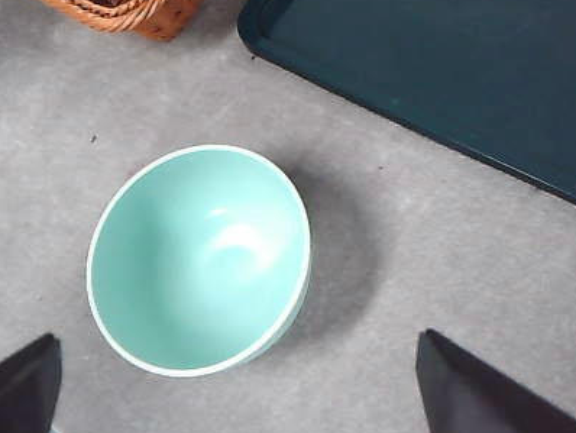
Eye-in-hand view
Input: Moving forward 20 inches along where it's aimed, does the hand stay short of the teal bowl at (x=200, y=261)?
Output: No
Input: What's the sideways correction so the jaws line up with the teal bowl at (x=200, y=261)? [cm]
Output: Left: 2.3 centimetres
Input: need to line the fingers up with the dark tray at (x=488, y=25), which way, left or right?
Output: Right
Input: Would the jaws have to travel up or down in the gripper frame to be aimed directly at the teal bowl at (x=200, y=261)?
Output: Down
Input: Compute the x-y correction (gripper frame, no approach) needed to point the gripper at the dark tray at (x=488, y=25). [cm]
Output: Right: 14.2 centimetres and up: 2.8 centimetres
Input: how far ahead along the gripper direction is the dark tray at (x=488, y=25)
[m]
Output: 0.279 metres
